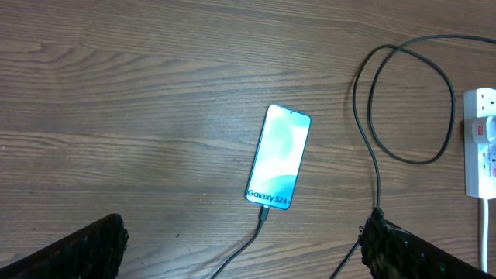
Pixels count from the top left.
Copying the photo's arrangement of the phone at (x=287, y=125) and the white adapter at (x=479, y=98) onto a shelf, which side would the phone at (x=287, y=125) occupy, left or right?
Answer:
Left
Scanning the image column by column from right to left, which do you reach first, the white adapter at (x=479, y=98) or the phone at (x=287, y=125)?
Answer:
The white adapter
